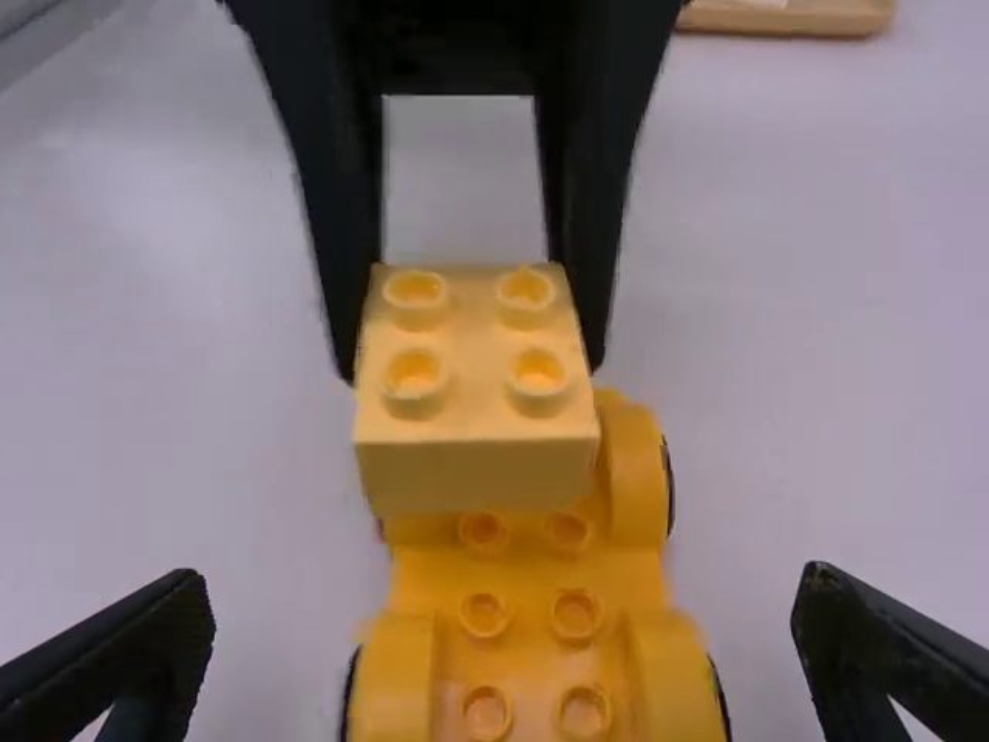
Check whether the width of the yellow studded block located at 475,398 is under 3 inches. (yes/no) Yes
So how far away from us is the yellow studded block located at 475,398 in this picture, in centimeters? Maybe 8.4 centimeters.
